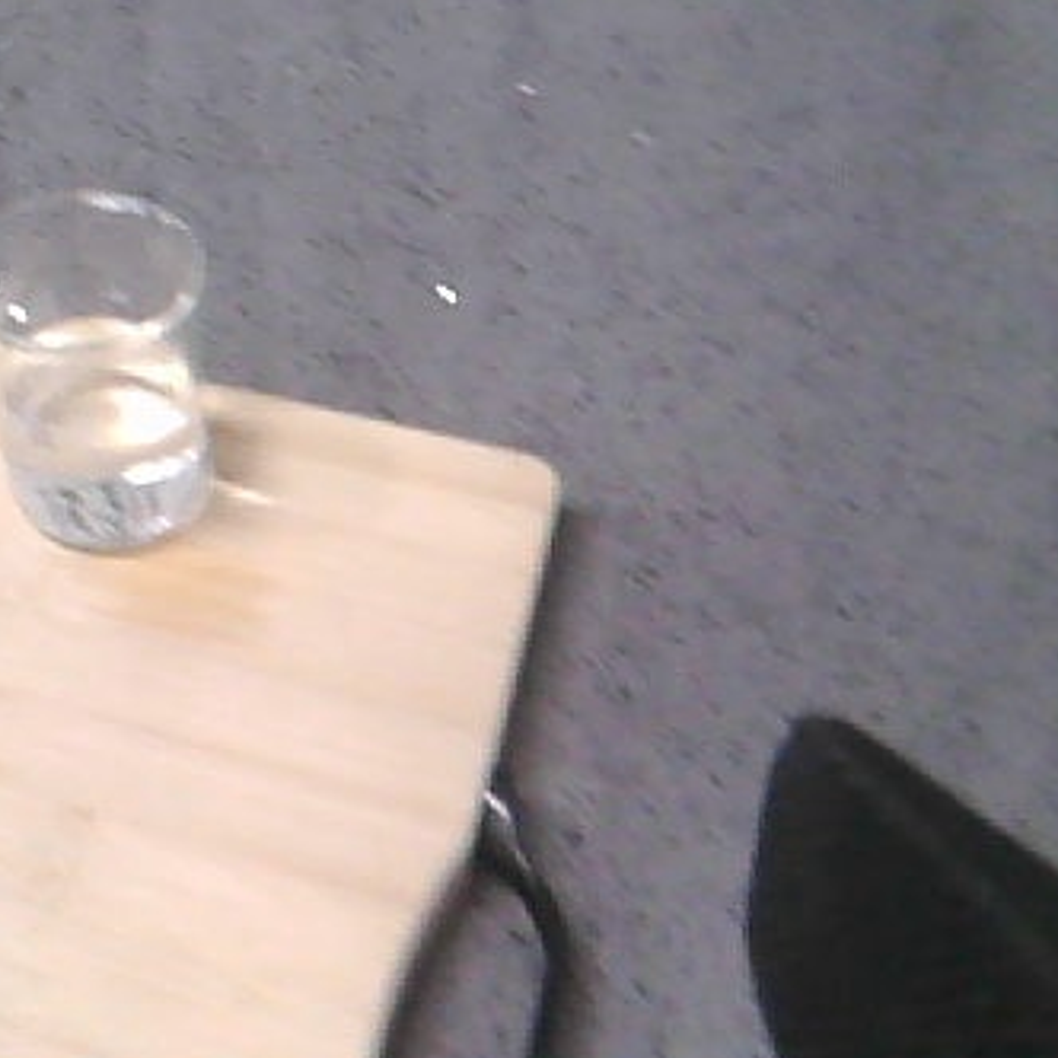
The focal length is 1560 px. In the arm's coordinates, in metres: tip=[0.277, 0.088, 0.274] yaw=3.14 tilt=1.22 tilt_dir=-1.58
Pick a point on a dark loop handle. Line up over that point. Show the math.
Dark loop handle: at (549, 960)
Going straight down, the gripper lands: below the image
Gap right in the image ~ 0.046 m
Gap up in the image ~ 0.076 m
Image right, in the arm's axes = (cos(yaw), sin(yaw)) = (cos(3.14), sin(3.14)) = (-1.000, 0.002)
Image up, in the arm's axes = (-sin(yaw), cos(yaw)) = (-0.002, -1.000)
Move = gap right * image right + gap up * image up = 0.046 * (-1.000, 0.002) + 0.076 * (-0.002, -1.000) = (-0.046, -0.076) m
New position = tip + move = (0.277, 0.088) + (-0.046, -0.076) = (0.231, 0.012) m
Length of the move = sqrt((-0.046)**2 + (-0.076)**2) = 0.089 m
Lined up already (within 0.02 m)? 0.089 >= 0.02, so no
